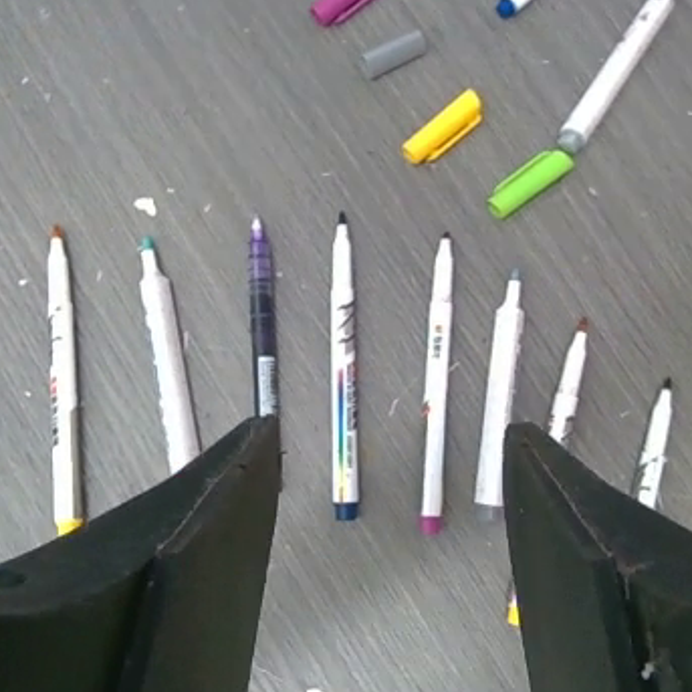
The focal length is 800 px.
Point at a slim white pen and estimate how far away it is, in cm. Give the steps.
Pixel: (440, 297)
Edge pixels: (429, 533), (443, 237)
Apparent size = √((443 − 429)² + (533 − 237)²) = 296 px
Actual size ≈ 13.0 cm
Distance = focal length × actual size ÷ apparent size = 800 × 13.0 ÷ 296 = 35.1 cm
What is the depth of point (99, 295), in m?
0.35
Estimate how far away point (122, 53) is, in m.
0.37
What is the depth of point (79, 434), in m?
0.34
